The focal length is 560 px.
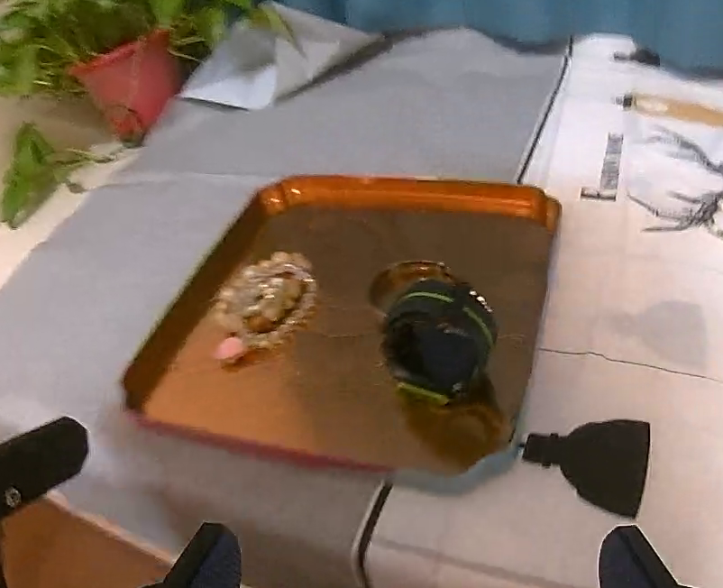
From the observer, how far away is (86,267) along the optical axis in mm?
491

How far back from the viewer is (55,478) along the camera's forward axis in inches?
5.34

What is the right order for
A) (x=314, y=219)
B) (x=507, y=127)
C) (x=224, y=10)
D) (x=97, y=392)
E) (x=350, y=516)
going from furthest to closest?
1. (x=224, y=10)
2. (x=507, y=127)
3. (x=314, y=219)
4. (x=97, y=392)
5. (x=350, y=516)

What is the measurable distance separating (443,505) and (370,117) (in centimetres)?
45.2

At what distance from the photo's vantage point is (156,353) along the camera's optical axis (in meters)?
0.36

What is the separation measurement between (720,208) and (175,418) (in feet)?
1.38

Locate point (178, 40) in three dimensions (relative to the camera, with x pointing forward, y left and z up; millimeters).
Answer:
(649, 243, 338)

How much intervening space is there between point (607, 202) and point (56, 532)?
104.5 cm

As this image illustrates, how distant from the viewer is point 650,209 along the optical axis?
37.8cm

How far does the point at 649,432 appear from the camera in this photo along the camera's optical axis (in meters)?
0.24

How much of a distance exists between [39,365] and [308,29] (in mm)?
510

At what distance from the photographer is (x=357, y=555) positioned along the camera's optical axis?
0.24 m

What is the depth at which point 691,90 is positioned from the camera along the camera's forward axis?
1.765ft

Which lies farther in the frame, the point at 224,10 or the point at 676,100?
the point at 224,10

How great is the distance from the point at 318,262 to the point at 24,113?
587 mm

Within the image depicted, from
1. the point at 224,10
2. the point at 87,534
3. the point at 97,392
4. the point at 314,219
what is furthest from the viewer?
the point at 87,534

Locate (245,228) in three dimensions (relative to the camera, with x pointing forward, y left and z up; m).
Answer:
(0.446, 0.094, 0.055)

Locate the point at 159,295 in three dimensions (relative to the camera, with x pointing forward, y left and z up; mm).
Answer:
(420, 160, 3)

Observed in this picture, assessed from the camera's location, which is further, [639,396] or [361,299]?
[361,299]

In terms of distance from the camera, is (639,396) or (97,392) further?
(97,392)

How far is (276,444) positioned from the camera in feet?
0.95

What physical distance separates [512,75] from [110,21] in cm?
50.6

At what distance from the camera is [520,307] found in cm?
32.8
